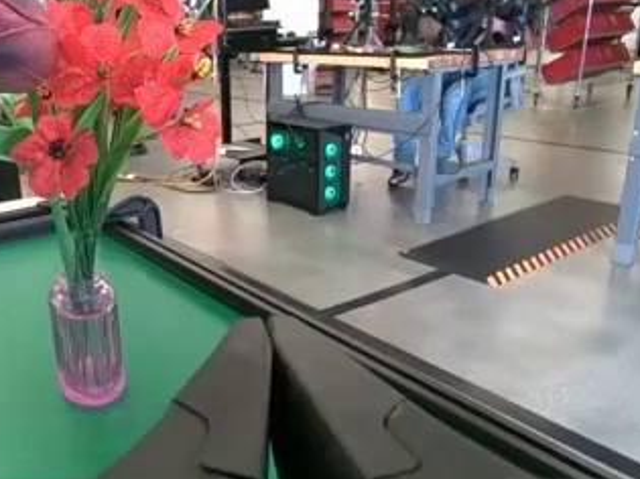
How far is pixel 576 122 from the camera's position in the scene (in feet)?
18.53

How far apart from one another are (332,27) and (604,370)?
2678 mm

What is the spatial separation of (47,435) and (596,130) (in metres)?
5.51

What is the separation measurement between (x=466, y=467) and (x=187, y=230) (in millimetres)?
3341

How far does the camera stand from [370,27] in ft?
12.76

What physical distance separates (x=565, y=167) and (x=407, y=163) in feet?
4.00

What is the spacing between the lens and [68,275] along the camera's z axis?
391mm

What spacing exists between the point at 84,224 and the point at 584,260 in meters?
2.89

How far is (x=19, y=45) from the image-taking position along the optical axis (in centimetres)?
21.8

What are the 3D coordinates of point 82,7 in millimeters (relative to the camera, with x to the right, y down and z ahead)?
(-89, -88, 235)

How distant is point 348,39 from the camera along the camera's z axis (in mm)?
3917

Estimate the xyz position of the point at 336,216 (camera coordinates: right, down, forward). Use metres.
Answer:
(0.068, -0.126, 3.581)

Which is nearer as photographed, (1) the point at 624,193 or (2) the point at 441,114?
(1) the point at 624,193

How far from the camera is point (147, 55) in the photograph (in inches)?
9.82

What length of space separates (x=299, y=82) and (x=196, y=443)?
405.6cm

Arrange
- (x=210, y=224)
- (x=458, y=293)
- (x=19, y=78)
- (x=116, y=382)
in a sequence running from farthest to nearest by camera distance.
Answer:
(x=210, y=224), (x=458, y=293), (x=116, y=382), (x=19, y=78)

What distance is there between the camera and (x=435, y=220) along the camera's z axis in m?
3.52

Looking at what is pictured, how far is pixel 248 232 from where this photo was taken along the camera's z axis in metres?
3.32

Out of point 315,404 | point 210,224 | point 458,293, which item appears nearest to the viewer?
point 315,404

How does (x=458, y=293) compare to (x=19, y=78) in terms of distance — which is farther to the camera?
(x=458, y=293)

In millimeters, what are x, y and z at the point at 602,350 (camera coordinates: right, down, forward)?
(873, 351, 2281)

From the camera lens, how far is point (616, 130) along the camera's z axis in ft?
17.50

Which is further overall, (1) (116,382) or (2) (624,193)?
(2) (624,193)
